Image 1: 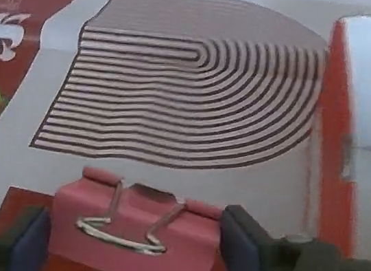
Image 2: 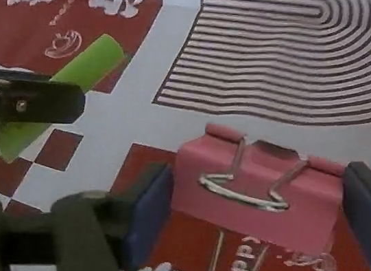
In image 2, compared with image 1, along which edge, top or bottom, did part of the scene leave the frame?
top

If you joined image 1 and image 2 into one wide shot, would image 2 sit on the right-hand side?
no

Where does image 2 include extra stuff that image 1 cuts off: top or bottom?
bottom

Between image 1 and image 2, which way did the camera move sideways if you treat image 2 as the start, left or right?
right

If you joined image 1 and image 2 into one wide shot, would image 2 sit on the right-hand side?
no

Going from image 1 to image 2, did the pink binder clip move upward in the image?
yes

